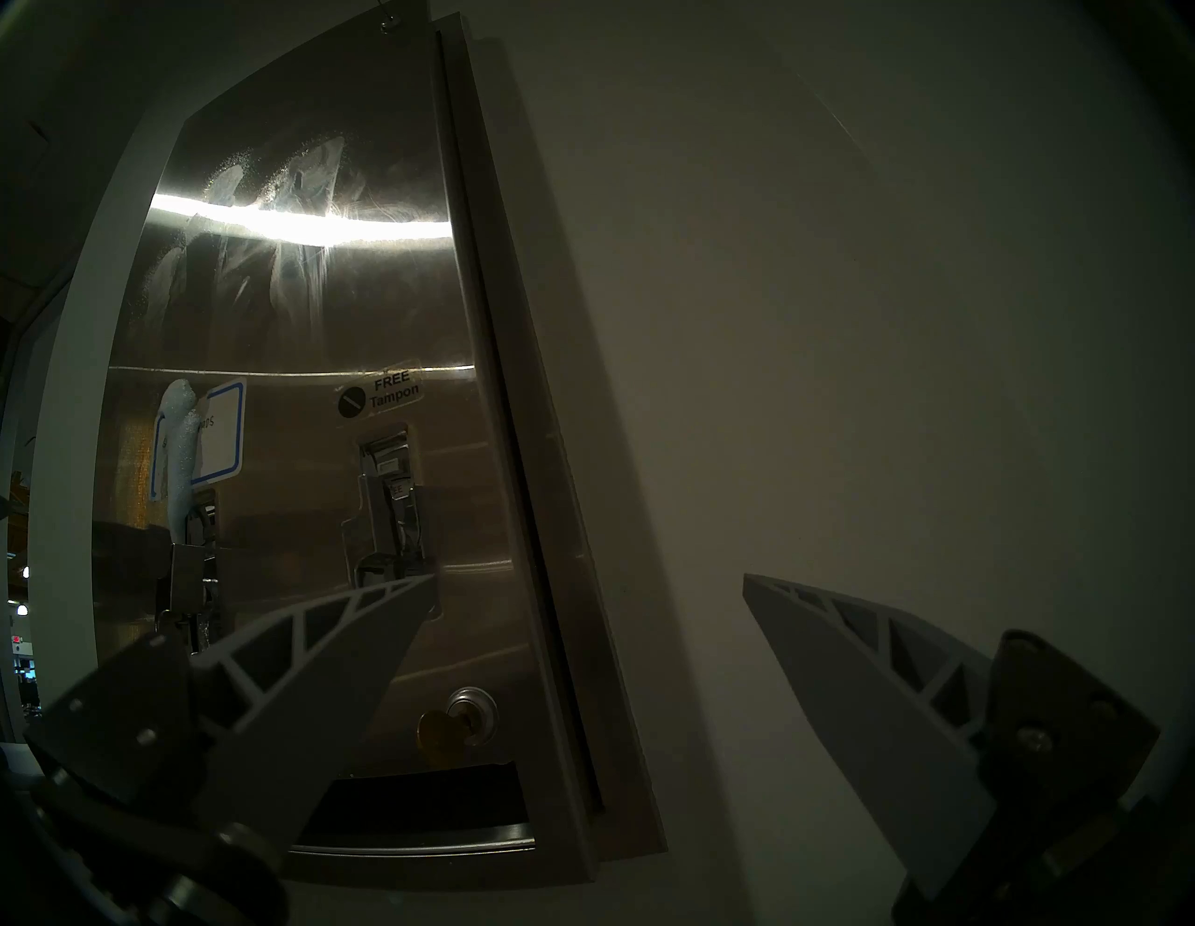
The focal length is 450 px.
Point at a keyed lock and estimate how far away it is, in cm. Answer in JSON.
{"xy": [454, 728], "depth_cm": 16.3}
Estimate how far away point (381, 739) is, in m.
0.174
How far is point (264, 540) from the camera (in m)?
0.209
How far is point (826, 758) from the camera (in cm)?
19.2
